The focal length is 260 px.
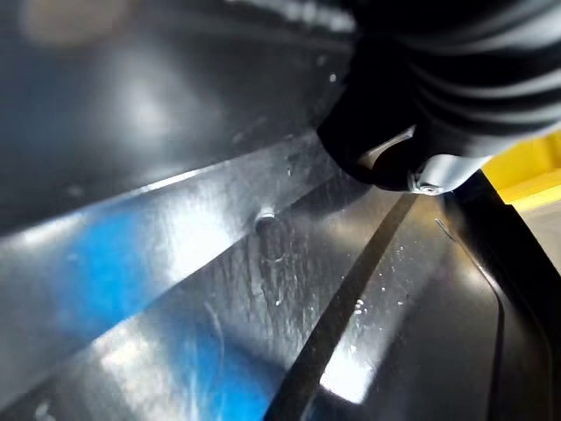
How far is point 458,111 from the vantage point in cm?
6.4

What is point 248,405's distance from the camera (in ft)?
0.33

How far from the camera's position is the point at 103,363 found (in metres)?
0.09

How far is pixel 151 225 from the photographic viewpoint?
0.355 ft

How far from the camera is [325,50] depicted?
0.242ft

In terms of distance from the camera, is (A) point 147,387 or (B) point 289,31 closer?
(B) point 289,31

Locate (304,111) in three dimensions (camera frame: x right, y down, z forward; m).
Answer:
(0.008, -0.049, 0.124)

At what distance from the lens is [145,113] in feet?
0.27

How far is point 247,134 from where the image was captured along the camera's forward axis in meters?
0.12

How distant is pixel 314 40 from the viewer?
2.68 inches

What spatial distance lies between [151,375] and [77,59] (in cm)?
9.6

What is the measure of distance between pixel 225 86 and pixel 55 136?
50 millimetres

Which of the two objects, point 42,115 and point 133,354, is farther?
point 133,354

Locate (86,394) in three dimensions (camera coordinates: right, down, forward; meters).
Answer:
(-0.062, 0.055, 0.082)

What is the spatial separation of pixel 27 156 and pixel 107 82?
28 mm

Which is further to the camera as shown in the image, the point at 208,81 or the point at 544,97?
the point at 208,81

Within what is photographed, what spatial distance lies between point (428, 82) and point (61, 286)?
0.405 feet

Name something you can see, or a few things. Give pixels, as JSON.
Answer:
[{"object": "black housing", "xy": [264, 264]}]
